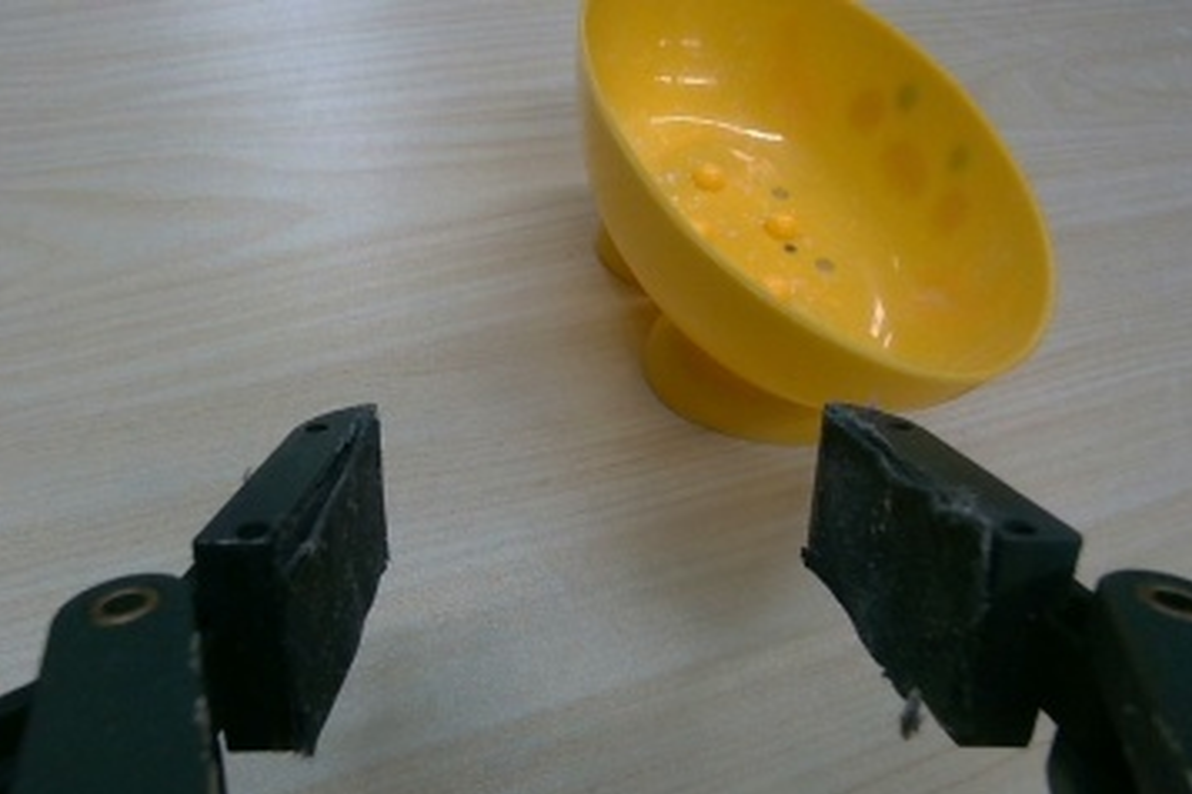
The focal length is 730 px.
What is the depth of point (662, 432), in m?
0.161
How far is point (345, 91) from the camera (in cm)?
21.7
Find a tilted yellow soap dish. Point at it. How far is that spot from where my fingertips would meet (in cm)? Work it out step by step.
Where the fingertips would meet: at (605, 448), depth ≈ 11.4 cm
Tilted yellow soap dish: at (819, 201), depth ≈ 16.7 cm
Ahead = object depth − fingertip depth = 16.7 − 11.4 = 5.3 cm
Right of the fingertips ≈ 5.4 cm
Down from the fingertips ≈ -5.3 cm
Distance = √(ahead² + right² + down²) = √(5.3² + 5.4² + (-5.3)²) = 9.2 cm
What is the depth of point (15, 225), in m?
0.172
